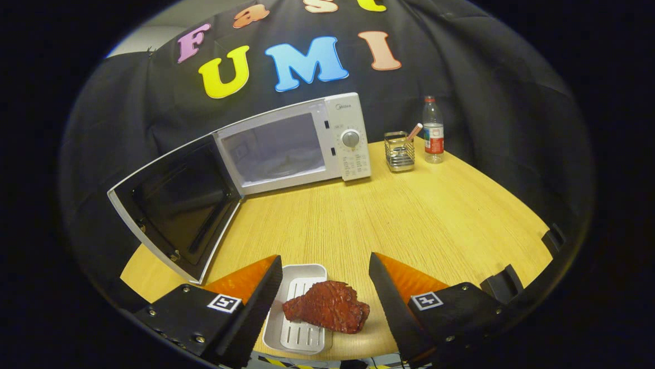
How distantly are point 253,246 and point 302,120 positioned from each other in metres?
0.334

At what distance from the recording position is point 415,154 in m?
0.531

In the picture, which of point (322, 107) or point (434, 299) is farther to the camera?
point (322, 107)

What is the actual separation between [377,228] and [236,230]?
30.8 centimetres

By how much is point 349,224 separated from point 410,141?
289 millimetres

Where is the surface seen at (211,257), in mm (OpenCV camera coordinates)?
(-229, 165, 280)

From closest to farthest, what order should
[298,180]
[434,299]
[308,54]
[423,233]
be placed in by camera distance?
[434,299], [423,233], [298,180], [308,54]

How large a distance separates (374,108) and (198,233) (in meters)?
0.819

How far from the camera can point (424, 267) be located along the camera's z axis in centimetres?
20.6

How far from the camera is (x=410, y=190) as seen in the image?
1.246ft

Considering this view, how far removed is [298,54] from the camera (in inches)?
24.86

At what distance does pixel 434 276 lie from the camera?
0.612ft

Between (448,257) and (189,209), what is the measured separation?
45.4cm

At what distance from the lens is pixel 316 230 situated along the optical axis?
0.333 meters

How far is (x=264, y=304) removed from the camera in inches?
3.21

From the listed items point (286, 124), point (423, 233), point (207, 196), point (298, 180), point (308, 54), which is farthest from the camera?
point (308, 54)

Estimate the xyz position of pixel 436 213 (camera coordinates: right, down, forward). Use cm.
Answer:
(20.1, 6.1, 29.2)

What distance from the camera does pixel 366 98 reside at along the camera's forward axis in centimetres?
73.8

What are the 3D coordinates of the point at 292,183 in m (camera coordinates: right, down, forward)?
(-0.096, -0.004, 0.495)

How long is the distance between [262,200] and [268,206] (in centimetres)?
4.5

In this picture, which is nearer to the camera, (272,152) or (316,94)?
(272,152)

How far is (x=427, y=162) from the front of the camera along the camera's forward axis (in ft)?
1.552

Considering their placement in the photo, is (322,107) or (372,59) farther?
(372,59)
